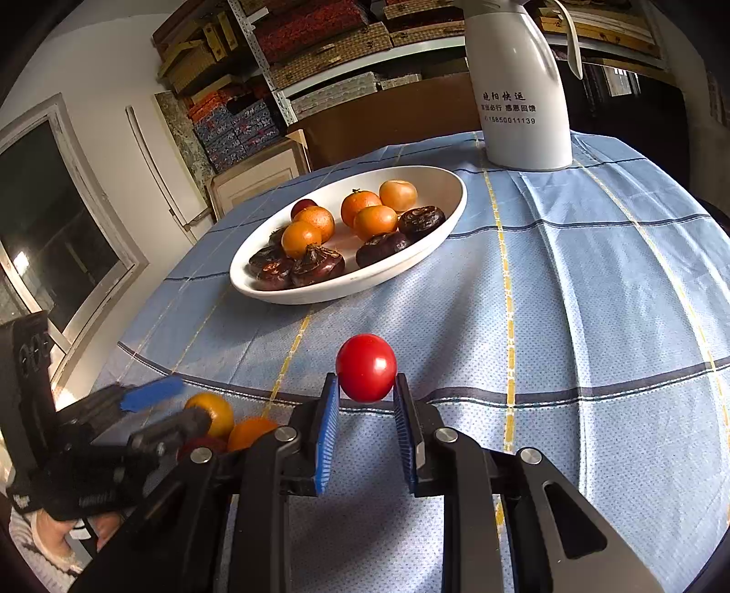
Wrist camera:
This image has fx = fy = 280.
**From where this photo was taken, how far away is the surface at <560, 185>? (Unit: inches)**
That's 10 in.

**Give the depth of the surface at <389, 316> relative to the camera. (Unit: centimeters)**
20 cm, roughly.

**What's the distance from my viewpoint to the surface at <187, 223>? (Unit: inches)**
The depth is 49 in.

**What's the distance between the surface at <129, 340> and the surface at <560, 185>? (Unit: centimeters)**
About 67 cm apart.

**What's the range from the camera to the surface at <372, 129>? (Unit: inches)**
I'd estimate 39 in.

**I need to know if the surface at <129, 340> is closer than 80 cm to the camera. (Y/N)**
Y

